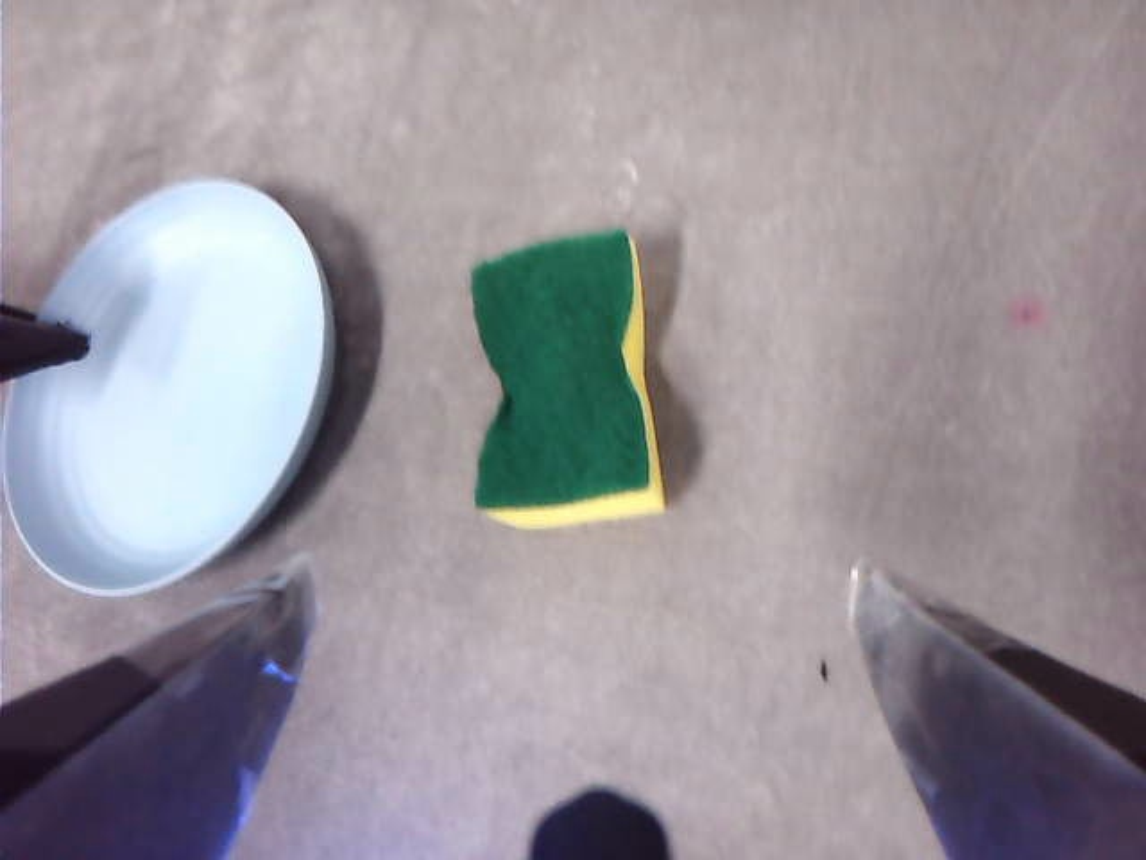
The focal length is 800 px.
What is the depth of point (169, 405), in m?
0.397
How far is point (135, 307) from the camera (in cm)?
42.0
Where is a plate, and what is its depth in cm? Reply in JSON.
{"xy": [149, 448], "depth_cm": 39.4}
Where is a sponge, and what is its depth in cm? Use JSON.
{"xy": [570, 457], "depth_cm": 27.8}
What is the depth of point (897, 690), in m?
0.117
